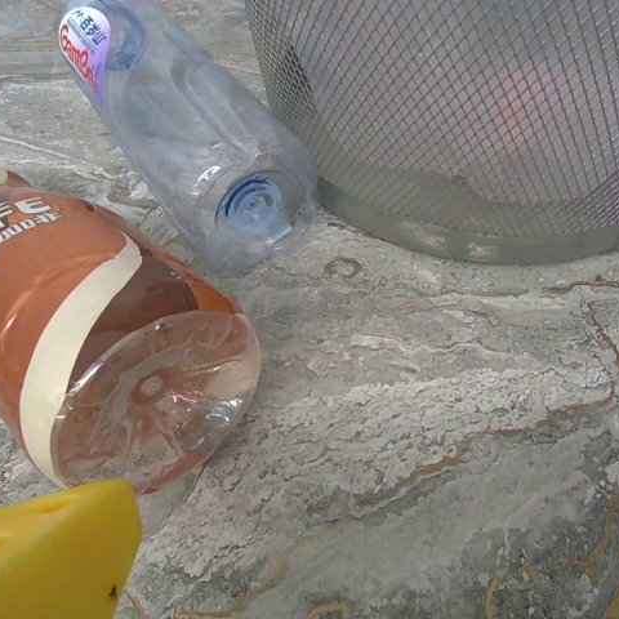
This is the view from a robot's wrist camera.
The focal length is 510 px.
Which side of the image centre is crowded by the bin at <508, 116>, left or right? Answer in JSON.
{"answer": "right"}
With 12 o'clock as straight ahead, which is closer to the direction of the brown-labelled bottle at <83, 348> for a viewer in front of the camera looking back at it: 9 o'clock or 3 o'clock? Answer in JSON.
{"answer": "3 o'clock"}
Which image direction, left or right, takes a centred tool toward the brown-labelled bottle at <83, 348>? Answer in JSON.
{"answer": "left"}
